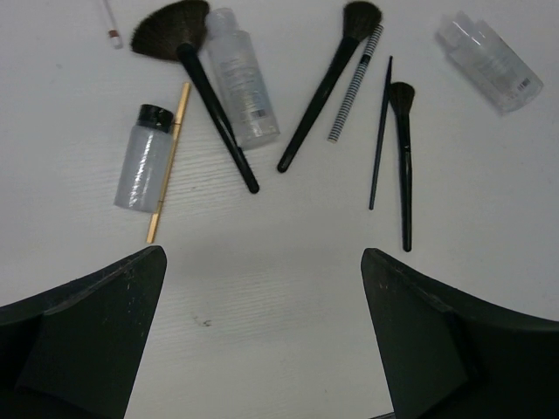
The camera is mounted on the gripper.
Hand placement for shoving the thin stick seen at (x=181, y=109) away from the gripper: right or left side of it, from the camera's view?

right

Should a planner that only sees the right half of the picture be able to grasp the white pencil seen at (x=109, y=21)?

no

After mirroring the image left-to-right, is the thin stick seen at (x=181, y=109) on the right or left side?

right

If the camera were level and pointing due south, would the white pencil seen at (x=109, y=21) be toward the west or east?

east

